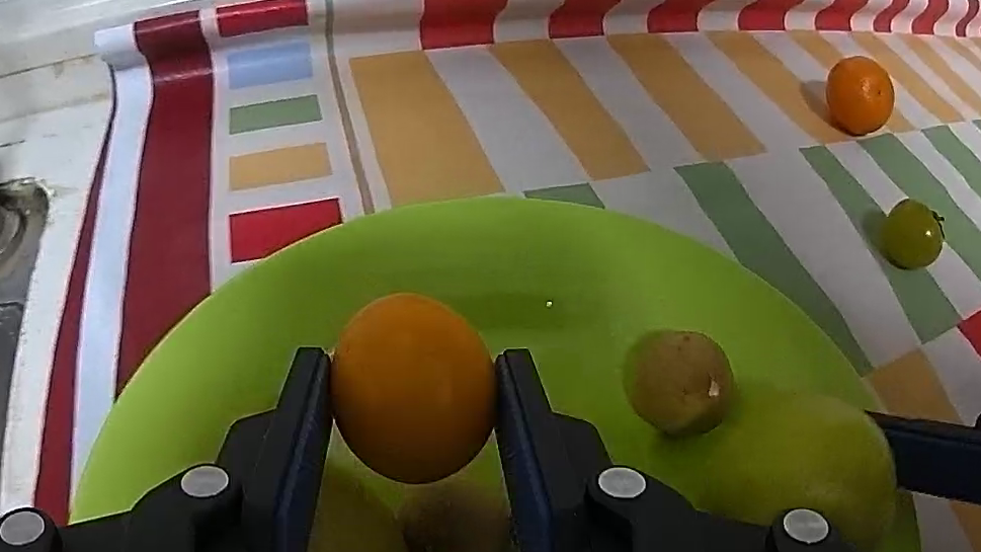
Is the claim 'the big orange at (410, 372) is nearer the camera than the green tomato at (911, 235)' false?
No.
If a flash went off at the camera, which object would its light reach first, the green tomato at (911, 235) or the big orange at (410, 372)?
The big orange.
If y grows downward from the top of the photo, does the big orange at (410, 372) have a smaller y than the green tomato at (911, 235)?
No.
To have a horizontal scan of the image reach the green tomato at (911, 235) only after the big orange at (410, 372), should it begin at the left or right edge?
Left.
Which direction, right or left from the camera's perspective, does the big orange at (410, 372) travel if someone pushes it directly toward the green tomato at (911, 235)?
Right.
